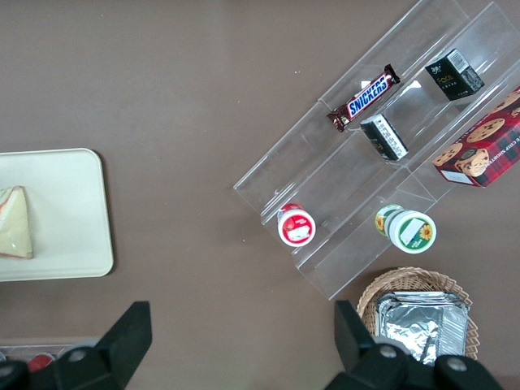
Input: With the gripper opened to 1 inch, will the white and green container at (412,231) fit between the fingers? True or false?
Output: false
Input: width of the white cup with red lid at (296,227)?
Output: ~2.3 inches
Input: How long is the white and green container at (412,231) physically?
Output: ~3.1 inches
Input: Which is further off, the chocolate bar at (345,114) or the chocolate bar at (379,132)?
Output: the chocolate bar at (345,114)
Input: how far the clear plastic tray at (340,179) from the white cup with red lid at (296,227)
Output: ~8.9 inches
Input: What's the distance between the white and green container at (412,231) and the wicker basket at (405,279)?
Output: ~11.4 inches
